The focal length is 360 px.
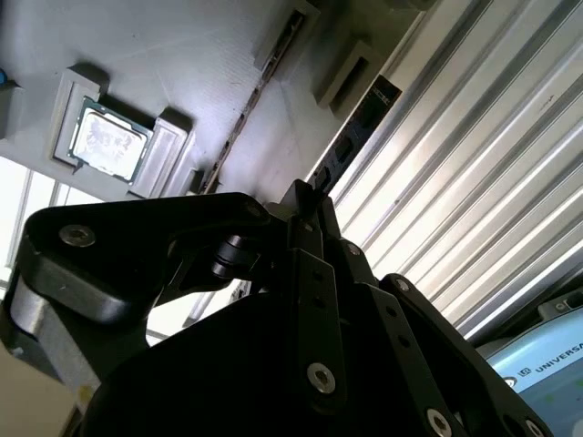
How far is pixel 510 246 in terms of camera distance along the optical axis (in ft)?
0.86

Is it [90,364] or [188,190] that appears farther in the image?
[188,190]

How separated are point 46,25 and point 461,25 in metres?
0.21

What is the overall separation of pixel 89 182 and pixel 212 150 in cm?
7.8

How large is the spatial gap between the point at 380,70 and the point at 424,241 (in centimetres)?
12.5

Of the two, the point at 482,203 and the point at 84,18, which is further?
the point at 482,203

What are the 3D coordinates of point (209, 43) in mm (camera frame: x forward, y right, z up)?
(179, -40, 87)

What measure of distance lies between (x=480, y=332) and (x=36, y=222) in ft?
1.11

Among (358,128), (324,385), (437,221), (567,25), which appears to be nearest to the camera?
(324,385)

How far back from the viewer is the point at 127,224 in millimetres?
82

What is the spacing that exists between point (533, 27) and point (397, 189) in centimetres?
11.0

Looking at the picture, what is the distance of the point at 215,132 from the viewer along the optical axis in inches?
8.01

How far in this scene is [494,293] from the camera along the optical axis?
0.941 ft

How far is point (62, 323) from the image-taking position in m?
0.07

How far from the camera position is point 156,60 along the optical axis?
18.2 centimetres

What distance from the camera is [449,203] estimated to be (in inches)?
9.47

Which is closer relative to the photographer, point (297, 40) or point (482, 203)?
point (297, 40)

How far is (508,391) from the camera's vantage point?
8.6 centimetres

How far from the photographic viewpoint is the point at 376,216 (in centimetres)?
24.4

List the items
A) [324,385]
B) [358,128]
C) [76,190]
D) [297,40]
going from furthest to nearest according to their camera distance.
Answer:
[76,190] > [297,40] > [358,128] > [324,385]

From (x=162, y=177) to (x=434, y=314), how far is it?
16.1cm

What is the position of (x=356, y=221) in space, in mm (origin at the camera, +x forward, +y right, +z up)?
(246, 45, -3)

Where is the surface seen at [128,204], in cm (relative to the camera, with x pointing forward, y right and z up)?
(8.7, -3.9, 0.3)
